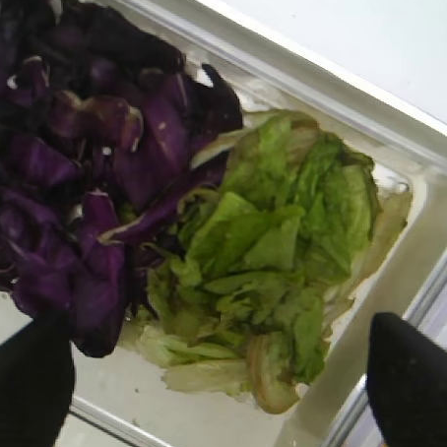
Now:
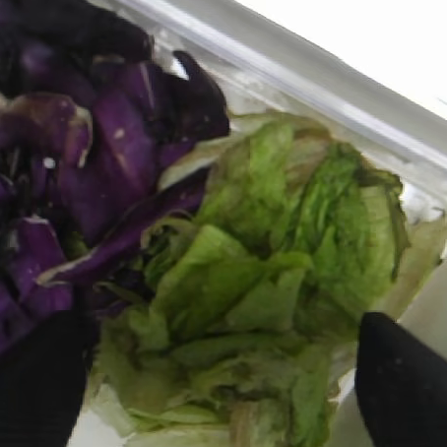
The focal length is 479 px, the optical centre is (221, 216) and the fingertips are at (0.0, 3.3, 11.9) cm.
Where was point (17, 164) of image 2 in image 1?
[83, 152]
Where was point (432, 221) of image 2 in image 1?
[399, 193]
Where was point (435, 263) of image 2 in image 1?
[402, 225]
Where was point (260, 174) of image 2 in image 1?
[267, 154]
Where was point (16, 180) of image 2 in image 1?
[82, 163]
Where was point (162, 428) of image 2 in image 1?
[193, 363]
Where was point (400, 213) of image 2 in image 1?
[373, 185]
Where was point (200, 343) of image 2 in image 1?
[224, 279]
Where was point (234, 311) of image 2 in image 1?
[250, 252]
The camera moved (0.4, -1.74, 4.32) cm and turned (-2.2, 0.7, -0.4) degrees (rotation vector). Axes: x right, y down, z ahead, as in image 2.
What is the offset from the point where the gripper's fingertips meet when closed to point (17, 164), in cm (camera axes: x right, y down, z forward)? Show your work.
Same point in image 1: (83, 152)
Lens distortion: small
Without the rotation = (83, 152) rotated by (2.2, -0.7, 0.4) degrees = (76, 132)
Parallax in x = 76 - 17 = 59 px
Pixels from centre = 76 - 221 = -145 px
Depth = (focal length * move right - pixels from centre * move ahead) / parallax = (479 * 0.4 - (-145) * 4.32) / 59 = (191.6 - (-626.4)) / 59 = 818 / 59 = 13.9 cm
Right of the camera = (x - centre x) * depth / focal length = (17 - 221) * 13.9 / 479 = -5.9 cm
Down from the camera = (y - centre y) * depth / focal length = (164 - 216) * 13.9 / 479 = -1.5 cm
From the fingertips = (right, down, depth) - fingertips = (-5.9, -1.5, 13.9) - (0.0, 3.3, 11.9) = (-5.9, -4.8, 2.0) cm
Between the fingers? no
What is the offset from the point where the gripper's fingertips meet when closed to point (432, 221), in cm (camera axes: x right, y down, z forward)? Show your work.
Same point in image 1: (399, 193)
Lens distortion: small
Without the rotation = (399, 193) rotated by (2.2, -0.7, 0.4) degrees = (393, 176)
Parallax in y = 176 - 221 = -45 px
Pixels from centre = 176 - 216 = -40 px
Depth = (focal length * move down - pixels from centre * move ahead) / parallax = (479 * (-1.74) - (-40) * 4.32) / (-45) = (-833.46 - (-172.8)) / (-45) = -660.66 / (-45) = 14.7 cm
Right of the camera = (x - centre x) * depth / focal length = (432 - 221) * 14.7 / 479 = 6.5 cm
Down from the camera = (y - centre y) * depth / focal length = (221 - 216) * 14.7 / 479 = 0.2 cm
From the fingertips = (right, down, depth) - fingertips = (6.5, 0.2, 14.7) - (0.0, 3.3, 11.9) = (6.5, -3.1, 2.8) cm
Between the fingers? no
